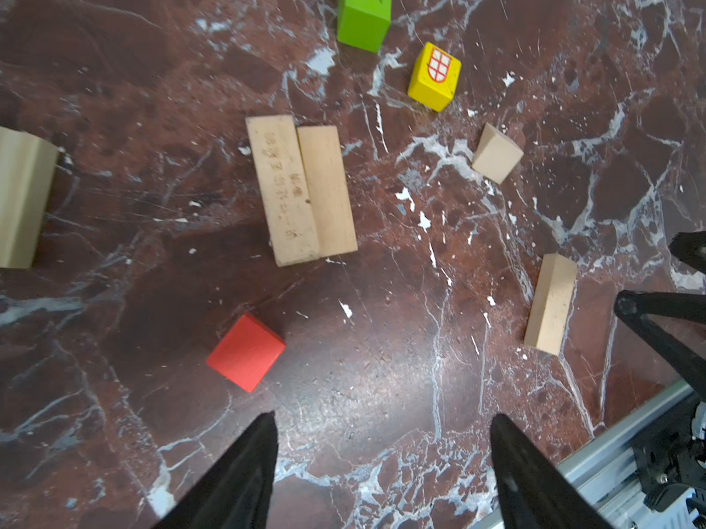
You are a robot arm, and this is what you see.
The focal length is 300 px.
**Question:** If the robot turned its wrist camera as little as possible so that the lettered plank located at (557, 276) ended up dead centre, would it turn left or right?
**Answer:** right

**Question:** Is the yellow cube located at (434, 81)'s center x pixel coordinate less than the plain plank located at (319, 138)'s?
**Answer:** no

**Question:** Using pixel coordinates with the origin at the top-left corner, does the plain plank located at (319, 138) have a larger x value than the lettered plank located at (557, 276)?
**Answer:** no

**Question:** Suppose the image is mirrored top-to-bottom; is the lettered plank located at (557, 276) then positioned higher in it than the plain plank located at (319, 138)?
**Answer:** yes

